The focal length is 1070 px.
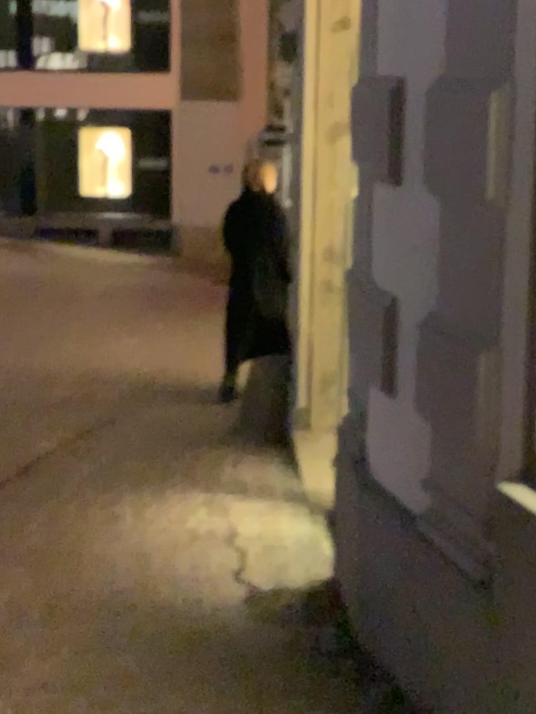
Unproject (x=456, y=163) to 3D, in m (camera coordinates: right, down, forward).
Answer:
(0.42, -0.43, 2.36)

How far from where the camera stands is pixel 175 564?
378 centimetres

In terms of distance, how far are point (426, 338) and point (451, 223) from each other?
0.32m

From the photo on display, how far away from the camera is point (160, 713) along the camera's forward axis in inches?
105

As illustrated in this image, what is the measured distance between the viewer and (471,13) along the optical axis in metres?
2.23

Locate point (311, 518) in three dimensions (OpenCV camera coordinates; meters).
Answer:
(0.17, 0.64, 4.40)

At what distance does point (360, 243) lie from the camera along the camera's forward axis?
2.83 m

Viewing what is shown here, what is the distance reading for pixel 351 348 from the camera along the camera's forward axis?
9.51 feet

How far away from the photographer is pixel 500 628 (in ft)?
7.56

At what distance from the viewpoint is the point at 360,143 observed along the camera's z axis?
109 inches

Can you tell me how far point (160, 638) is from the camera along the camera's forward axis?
10.3ft

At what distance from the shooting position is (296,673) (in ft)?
9.53

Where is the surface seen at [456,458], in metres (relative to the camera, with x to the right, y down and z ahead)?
(0.42, 0.23, 2.48)
